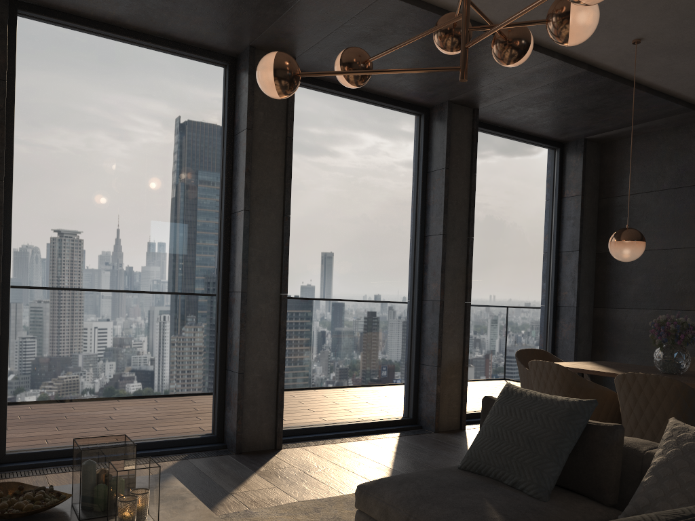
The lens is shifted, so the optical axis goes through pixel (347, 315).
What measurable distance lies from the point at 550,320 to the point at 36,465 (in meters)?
5.16

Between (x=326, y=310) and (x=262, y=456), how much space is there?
139 cm

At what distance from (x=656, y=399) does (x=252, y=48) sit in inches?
140

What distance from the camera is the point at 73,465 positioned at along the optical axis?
233 cm

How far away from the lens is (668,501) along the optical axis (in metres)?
2.12

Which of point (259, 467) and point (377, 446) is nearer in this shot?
point (259, 467)

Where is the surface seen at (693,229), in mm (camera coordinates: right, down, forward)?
(3312, -820, 5729)

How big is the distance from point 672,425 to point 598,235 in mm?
4685

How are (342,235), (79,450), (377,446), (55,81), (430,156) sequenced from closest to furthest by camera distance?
(79,450), (55,81), (377,446), (342,235), (430,156)

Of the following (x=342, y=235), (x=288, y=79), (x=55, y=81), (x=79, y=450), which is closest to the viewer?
(x=79, y=450)

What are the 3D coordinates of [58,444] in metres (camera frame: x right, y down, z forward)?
(-1.97, 0.88, 4.07)

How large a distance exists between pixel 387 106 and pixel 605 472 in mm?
3933

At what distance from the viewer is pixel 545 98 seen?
5240 mm

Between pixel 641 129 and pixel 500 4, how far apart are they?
3.04 metres

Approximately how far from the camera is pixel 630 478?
2496 mm

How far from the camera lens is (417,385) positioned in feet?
18.5

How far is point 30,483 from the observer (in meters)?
3.59

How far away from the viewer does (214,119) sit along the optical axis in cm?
456

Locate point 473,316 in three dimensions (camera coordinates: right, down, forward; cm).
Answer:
(127, 1, 606)

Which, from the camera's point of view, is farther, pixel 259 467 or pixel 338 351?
pixel 338 351

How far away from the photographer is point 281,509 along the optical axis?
3.24 meters

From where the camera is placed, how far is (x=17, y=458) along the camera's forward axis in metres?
3.91
